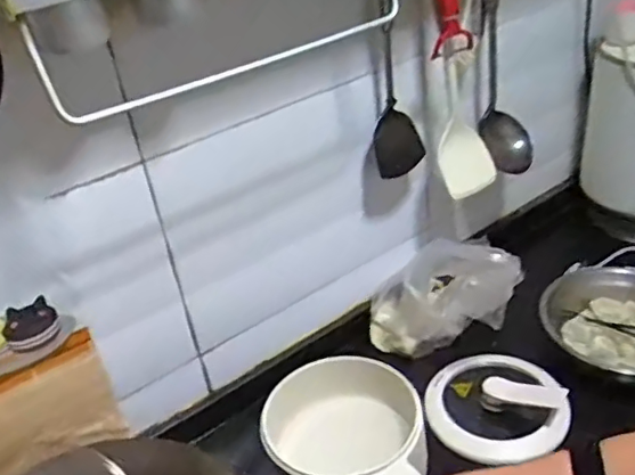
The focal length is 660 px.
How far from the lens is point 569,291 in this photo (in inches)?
42.78

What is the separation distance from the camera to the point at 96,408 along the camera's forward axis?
0.861 meters

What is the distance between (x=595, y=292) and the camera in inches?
42.71

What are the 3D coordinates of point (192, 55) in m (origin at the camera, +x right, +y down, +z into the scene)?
(-0.131, -0.190, 0.694)

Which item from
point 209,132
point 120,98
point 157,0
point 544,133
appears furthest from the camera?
point 544,133

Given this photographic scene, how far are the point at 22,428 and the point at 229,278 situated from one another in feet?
1.167

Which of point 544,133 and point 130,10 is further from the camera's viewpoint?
point 544,133

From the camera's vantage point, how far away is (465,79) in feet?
3.387

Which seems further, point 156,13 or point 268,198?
point 268,198

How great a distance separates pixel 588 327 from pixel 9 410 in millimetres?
833

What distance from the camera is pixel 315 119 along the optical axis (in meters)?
0.945

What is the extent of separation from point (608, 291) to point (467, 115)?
0.374m

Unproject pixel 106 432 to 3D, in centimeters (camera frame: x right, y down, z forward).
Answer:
(-27.6, 25.5, 87.3)

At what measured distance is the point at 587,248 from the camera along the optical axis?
4.170 feet

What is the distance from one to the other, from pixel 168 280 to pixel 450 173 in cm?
46.0

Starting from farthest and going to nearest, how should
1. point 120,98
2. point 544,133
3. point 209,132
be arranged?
point 544,133
point 209,132
point 120,98

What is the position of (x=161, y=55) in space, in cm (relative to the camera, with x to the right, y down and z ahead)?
(-16.3, -19.0, 69.6)

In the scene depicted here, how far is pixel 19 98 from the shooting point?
2.168 ft

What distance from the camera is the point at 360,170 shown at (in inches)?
41.16

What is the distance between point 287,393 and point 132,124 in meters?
0.428

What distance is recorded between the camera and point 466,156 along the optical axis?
1.021 m

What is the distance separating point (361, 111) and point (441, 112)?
0.694 ft

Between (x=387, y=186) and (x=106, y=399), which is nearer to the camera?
(x=106, y=399)
